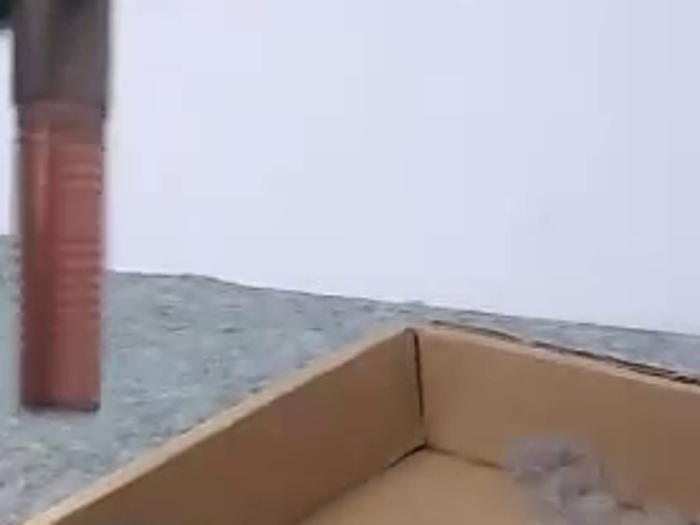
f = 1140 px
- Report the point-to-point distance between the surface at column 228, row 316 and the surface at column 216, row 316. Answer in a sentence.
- It's about 0.5 cm.
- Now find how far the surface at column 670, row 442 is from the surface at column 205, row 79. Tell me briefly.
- Close to 23.1 cm.
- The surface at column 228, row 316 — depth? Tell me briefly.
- Approximately 42.7 cm.
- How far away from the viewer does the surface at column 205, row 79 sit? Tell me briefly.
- Approximately 44.2 cm.
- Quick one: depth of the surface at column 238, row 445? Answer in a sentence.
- The camera is 27.3 cm from the surface at column 238, row 445.
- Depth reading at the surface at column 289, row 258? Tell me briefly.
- Somewhere near 45.8 cm.
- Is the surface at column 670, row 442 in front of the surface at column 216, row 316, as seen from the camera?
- Yep
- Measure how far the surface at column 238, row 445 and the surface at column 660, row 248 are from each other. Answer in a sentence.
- I'd say 19.4 cm.
